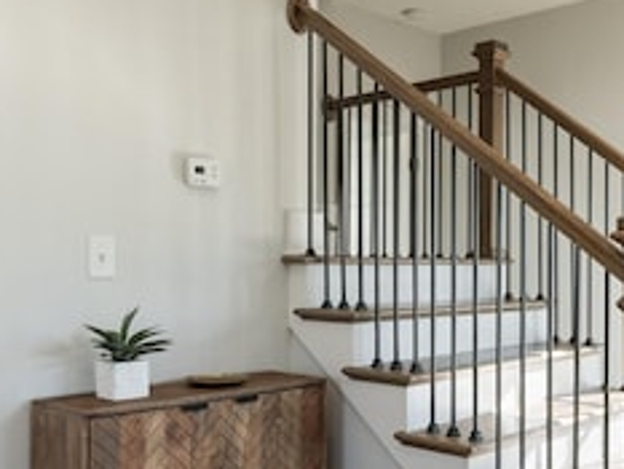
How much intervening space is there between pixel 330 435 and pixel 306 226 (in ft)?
2.62

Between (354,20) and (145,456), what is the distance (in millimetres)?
3359

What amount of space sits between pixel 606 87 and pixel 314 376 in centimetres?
264

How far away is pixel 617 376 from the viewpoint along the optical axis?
4406 millimetres

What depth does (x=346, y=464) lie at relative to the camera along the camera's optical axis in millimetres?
2864

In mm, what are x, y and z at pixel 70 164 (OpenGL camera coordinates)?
(-704, 202, -2612)

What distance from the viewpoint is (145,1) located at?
282 cm

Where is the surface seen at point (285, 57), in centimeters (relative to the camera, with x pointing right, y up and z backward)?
(-8, 66, -320)

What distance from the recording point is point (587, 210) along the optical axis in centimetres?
432

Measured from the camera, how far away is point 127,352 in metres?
2.43

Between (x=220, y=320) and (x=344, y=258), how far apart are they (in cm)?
49

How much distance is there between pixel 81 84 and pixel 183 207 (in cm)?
50

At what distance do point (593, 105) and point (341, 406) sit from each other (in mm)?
2619

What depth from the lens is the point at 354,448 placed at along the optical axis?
283 centimetres

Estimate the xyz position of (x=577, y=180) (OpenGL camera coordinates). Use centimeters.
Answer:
(151, 30, -458)

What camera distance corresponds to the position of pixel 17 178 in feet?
8.20

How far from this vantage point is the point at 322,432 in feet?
9.01

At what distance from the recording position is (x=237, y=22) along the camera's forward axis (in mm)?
3058
